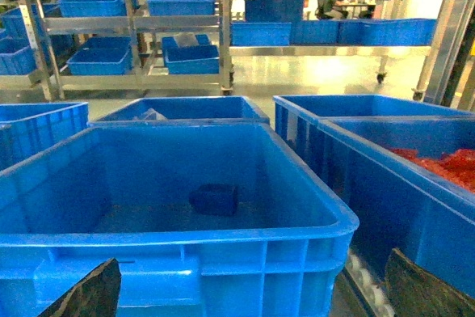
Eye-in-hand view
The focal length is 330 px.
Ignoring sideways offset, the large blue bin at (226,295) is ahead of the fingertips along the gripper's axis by 8.6 cm.
